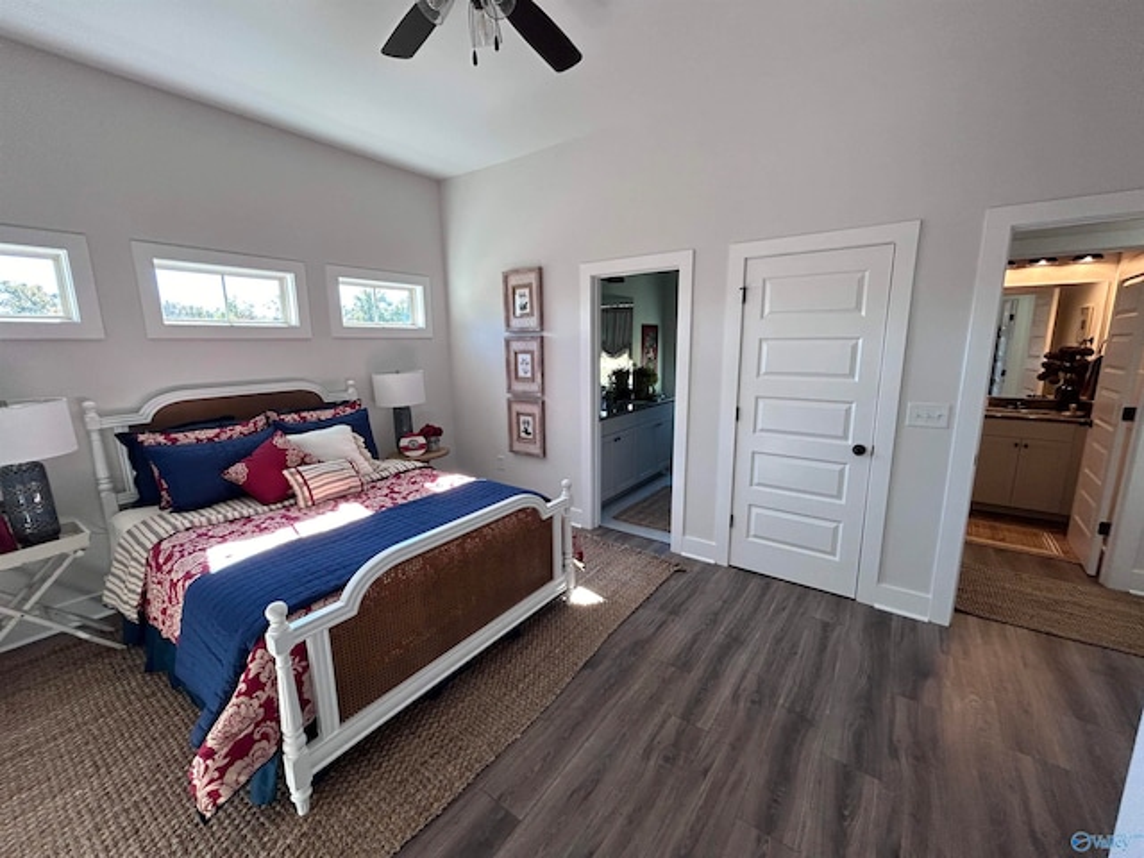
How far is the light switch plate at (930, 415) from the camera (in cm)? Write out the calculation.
Edge pixels: (905, 413), (949, 416)
Real span ≈ 23.1 cm
Span in the image = sqrt((949 - 905)^2 + (416 - 413)^2) = 44 px
Focal length ≈ 460 px
Depth = focal length * real span / span in the image = 460 * 23.1 / 44 = 241.5 cm
